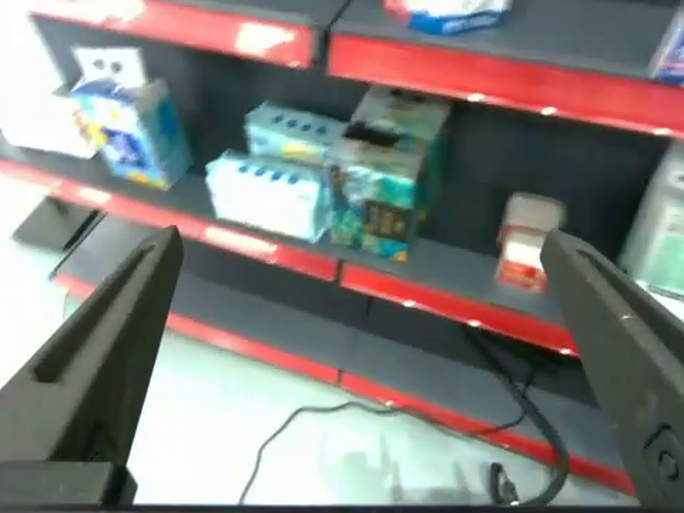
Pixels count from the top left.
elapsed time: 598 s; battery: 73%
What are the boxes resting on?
Dark grey shelves
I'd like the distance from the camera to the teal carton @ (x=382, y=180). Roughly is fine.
648 millimeters
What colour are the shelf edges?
The shelf edges are red.
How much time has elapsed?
598 s
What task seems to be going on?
The gripper seems to be picking or placing packaged goods at a store-style display.
